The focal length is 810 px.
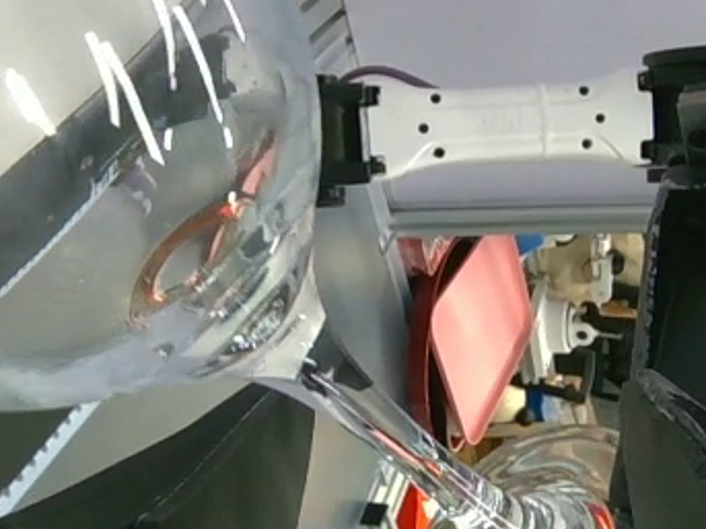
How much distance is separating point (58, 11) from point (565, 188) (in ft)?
2.790

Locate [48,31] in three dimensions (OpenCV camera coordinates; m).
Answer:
(-0.029, -0.022, 0.081)

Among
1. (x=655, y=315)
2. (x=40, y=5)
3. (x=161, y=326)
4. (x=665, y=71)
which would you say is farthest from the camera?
(x=665, y=71)

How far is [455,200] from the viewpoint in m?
0.942

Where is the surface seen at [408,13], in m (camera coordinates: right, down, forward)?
(0.059, -0.258, 0.832)

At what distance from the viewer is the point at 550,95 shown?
1.740 ft

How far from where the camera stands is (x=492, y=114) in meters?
0.531

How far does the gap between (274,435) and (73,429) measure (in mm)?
433

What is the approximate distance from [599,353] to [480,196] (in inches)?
33.78

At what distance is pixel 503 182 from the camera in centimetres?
90.8

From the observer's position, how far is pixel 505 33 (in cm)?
80.7

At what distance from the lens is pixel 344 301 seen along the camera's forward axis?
2.804 feet

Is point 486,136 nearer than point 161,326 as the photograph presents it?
No

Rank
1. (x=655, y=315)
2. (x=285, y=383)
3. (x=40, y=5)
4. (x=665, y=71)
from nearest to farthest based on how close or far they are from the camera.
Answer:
(x=40, y=5) < (x=285, y=383) < (x=655, y=315) < (x=665, y=71)

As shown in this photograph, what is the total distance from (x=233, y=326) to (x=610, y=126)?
1.546 feet

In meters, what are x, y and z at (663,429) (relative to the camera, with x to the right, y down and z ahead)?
(0.042, 0.022, 0.105)

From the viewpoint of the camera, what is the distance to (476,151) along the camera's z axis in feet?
1.750

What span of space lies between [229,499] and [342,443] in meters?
0.772

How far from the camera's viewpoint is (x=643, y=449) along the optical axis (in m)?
0.113

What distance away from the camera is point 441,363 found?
100.0cm

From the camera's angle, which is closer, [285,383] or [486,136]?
[285,383]

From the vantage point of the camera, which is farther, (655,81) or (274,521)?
(655,81)
